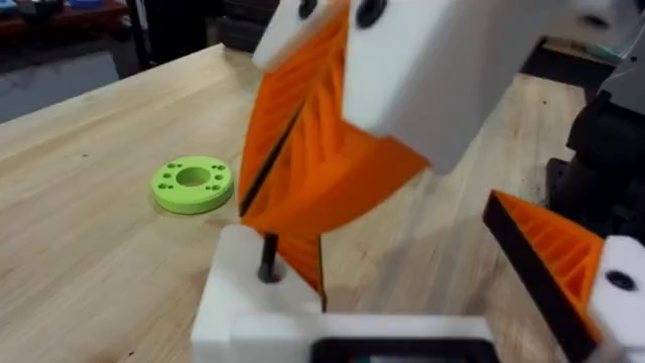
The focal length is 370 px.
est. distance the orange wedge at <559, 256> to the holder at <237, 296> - 3.7 inches
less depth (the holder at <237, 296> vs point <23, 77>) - the holder at <237, 296>
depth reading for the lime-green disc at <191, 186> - 17.2 inches
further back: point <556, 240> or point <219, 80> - point <219, 80>
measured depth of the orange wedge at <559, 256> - 4.0 inches
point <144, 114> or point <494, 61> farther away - point <144, 114>
